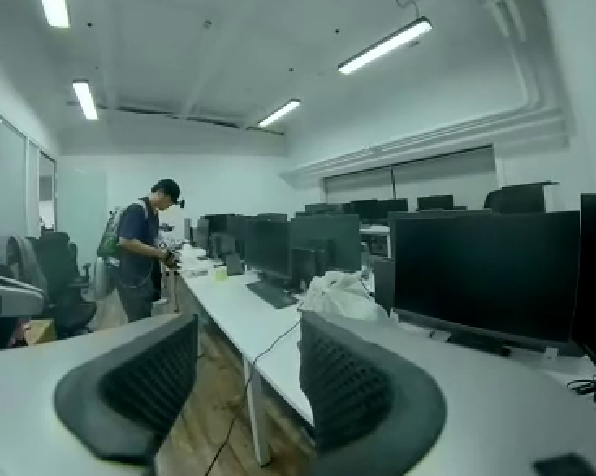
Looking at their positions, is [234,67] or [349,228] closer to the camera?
[349,228]

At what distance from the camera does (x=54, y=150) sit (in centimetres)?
266.5

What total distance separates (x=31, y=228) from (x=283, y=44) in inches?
161.85

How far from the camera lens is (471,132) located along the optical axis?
2.813 m

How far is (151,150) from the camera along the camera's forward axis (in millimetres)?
3985

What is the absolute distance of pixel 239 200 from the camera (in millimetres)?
5070

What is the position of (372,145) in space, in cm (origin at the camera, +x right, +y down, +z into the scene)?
(121.5, -141.8, 369.0)

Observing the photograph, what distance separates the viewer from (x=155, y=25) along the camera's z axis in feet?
6.227

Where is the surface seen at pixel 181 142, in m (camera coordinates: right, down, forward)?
(-2.347, -1.906, 4.326)

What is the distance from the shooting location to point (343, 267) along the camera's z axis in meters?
1.518

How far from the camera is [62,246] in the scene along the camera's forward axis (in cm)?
202.7

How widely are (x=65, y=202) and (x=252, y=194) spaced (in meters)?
3.704

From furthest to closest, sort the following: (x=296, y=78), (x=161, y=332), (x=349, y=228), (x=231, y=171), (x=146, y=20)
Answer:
(x=231, y=171), (x=296, y=78), (x=146, y=20), (x=349, y=228), (x=161, y=332)

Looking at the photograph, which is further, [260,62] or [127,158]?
[127,158]

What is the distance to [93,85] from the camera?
8.903 feet

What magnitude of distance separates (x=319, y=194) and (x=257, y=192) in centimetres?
139.9

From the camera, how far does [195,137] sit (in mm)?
4507

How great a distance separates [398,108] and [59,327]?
472.4 centimetres

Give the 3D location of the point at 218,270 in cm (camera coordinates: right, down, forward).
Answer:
(-59.0, 25.7, 179.9)

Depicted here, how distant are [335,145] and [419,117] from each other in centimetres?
174.2

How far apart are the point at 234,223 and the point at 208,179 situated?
2.392 meters

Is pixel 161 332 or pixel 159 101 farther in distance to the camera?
pixel 159 101

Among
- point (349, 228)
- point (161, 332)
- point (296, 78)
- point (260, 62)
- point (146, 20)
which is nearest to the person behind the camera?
point (161, 332)
